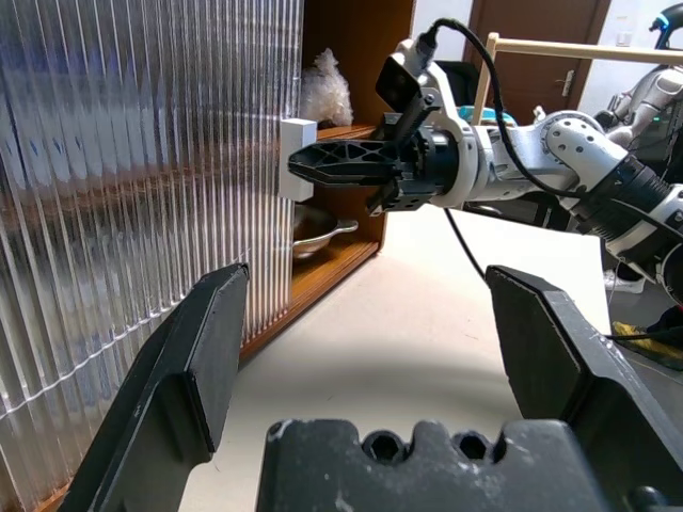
Say the depth of the spot at 411,98. Tell me briefly.

That's 313 millimetres.

Distance of the spot at 564,397 from the lens? Tell me briefly.

About 73 millimetres from the camera.

How far back from the lens is the spot at 197,40? Tell me briefly.

It's roughly 236 millimetres from the lens.

Tell me the distance from the camera to the spot at 127,278. Tell me briefly.

Its depth is about 233 millimetres.

What's the depth of the spot at 215,415 in this frame? Tell me briefly.

The spot at 215,415 sits about 78 millimetres away.

Compute the depth of the spot at 295,267 in camera coordinates. Tell me briefly.

463 millimetres, roughly.

